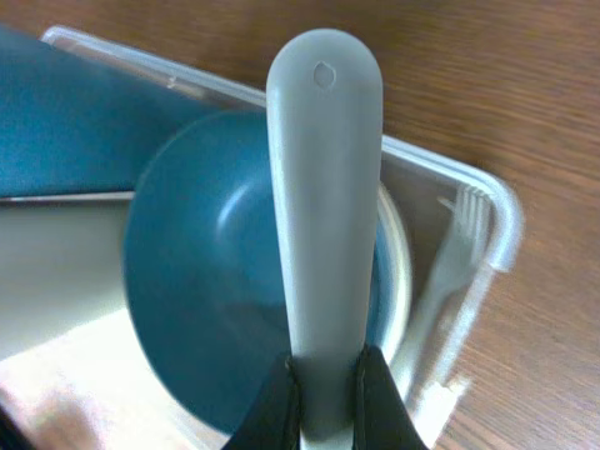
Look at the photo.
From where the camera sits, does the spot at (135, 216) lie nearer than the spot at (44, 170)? no
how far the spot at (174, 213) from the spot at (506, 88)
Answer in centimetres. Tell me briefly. Approximately 20.9 centimetres.
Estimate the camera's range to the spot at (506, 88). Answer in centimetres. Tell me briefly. About 22.2 centimetres from the camera.
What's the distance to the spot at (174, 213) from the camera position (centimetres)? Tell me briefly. It's 25.7 centimetres away.
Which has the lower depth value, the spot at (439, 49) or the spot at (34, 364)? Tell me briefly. I'd say the spot at (439, 49).
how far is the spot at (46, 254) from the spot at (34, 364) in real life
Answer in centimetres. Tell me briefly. Roughly 37.2 centimetres.
